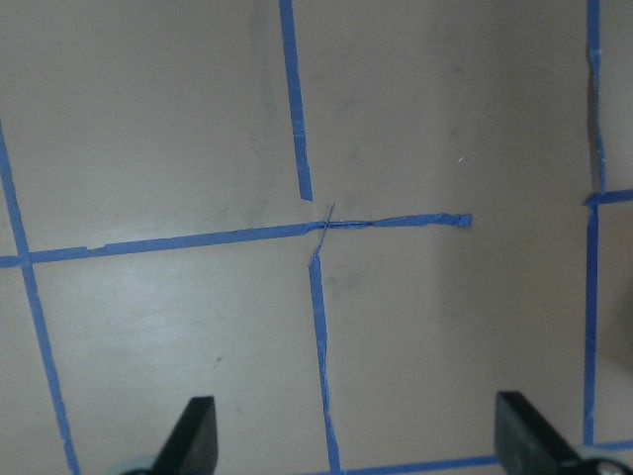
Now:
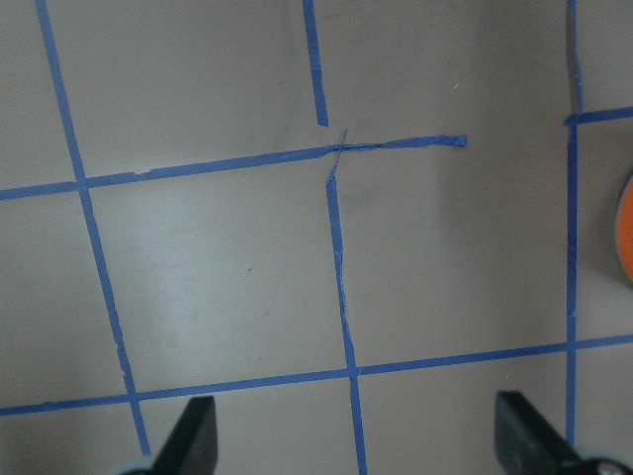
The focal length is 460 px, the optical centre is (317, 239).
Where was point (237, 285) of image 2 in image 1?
[204, 377]
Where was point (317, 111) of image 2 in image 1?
[300, 183]
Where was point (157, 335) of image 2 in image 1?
[110, 431]
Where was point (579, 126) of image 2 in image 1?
[600, 206]
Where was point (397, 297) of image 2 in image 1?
[389, 393]
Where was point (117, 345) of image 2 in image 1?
[63, 441]
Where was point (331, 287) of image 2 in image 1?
[313, 381]
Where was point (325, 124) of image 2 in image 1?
[309, 198]
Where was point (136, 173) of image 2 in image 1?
[89, 248]
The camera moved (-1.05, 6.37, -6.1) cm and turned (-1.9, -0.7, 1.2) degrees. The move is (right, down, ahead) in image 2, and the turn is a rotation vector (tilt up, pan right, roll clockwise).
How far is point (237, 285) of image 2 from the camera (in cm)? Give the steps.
Same point in image 1: (204, 377)
Lens distortion: small
Corrected for the turn = (204, 377) rotated by (1.9, 0.7, -1.2) degrees = (214, 362)
Disparity in y = 362 − 285 = 77 px
Pixels from centre = 362 − 239 = 123 px
Depth = (focal length × move down − pixels from centre × move ahead) ÷ disparity = (460 × 6.37 − 123 × (-6.1)) ÷ 77 = (2930.2 − (-750.3)) ÷ 77 = 3680.5 ÷ 77 = 47.8 cm
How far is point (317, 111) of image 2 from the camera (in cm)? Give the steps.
Same point in image 1: (300, 183)
Lens distortion: small
Corrected for the turn = (300, 183) rotated by (1.9, 0.7, -1.2) degrees = (304, 168)
Disparity in y = 168 − 111 = 57 px
Pixels from centre = 168 − 239 = -71 px
Depth = (focal length × move down − pixels from centre × move ahead) ÷ disparity = (460 × 6.37 − (-71) × (-6.1)) ÷ 57 = (2930.2 − 433.1) ÷ 57 = 2497.1 ÷ 57 = 43.8 cm
